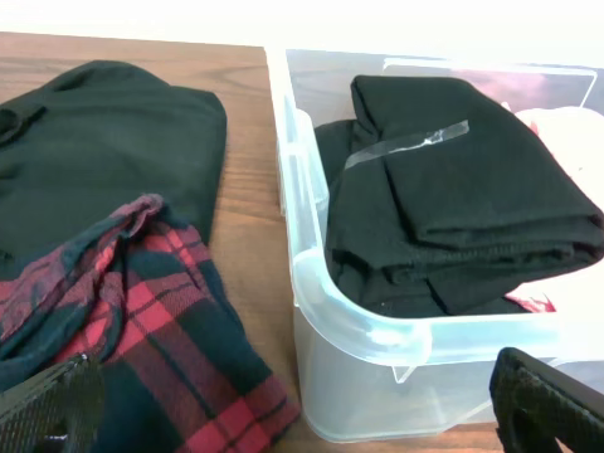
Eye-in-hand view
does the pink cloth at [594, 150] fall within 60 centimetres of gripper tips
Answer:
yep
